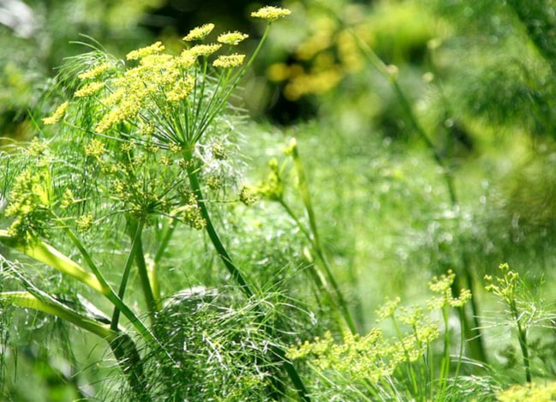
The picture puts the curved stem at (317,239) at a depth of 55 cm.
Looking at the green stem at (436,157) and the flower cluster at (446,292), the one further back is the green stem.
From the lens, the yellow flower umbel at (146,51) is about 46 cm away.
